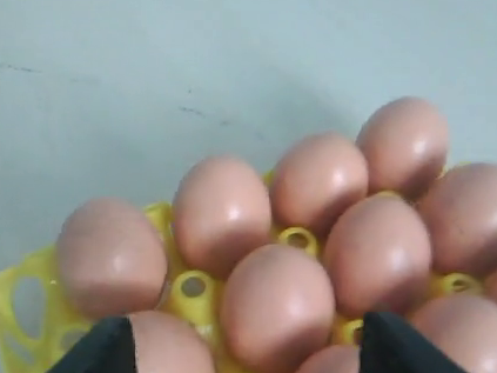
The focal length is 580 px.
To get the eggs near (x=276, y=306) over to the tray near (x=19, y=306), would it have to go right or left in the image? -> Left
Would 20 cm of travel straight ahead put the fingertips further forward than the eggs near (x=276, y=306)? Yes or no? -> Yes
